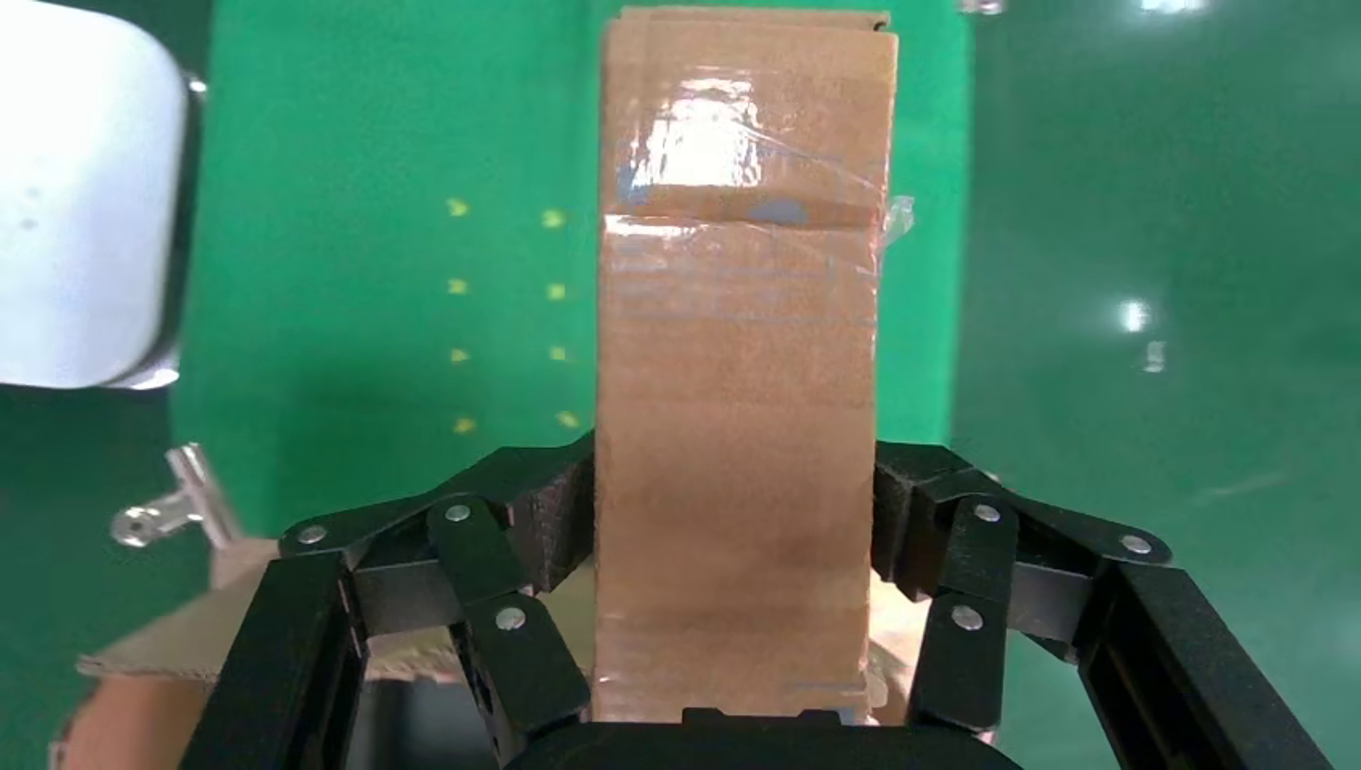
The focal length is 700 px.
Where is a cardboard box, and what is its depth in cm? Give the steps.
Pixel: (748, 92)
Opposite edges: (599, 362), (873, 371)
Span in the image = sqrt((873 - 599)**2 + (371 - 362)**2) = 274 px
True span ~ 4.8 cm
Depth = focal length * true span / span in the image = 700 * 4.8 / 274 = 12.3 cm
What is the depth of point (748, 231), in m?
0.12
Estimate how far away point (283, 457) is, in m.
0.51
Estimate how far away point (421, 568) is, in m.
0.10
